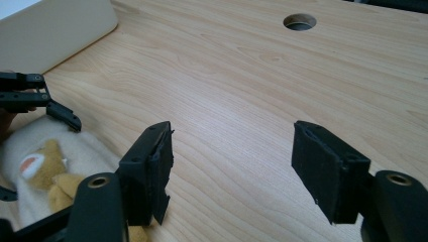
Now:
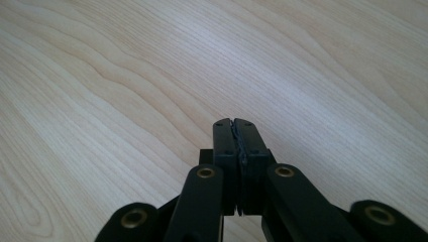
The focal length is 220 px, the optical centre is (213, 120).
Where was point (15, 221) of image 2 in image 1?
out of view
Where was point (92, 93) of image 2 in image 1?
hidden
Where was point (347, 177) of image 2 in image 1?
hidden
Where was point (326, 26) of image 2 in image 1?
[317, 108]
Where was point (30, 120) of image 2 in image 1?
hidden
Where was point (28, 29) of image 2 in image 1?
[102, 114]
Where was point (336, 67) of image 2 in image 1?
hidden
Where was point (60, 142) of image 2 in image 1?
hidden
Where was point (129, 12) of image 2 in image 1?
[176, 101]
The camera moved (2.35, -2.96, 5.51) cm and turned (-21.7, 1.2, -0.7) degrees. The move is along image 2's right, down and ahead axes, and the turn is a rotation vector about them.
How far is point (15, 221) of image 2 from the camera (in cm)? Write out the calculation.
Same point in image 1: out of view, so can't triangulate
Estimated depth ≈ 16.1 cm
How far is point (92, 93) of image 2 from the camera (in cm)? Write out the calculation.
Same point in image 1: hidden, so can't triangulate
Estimated depth ≈ 18.0 cm
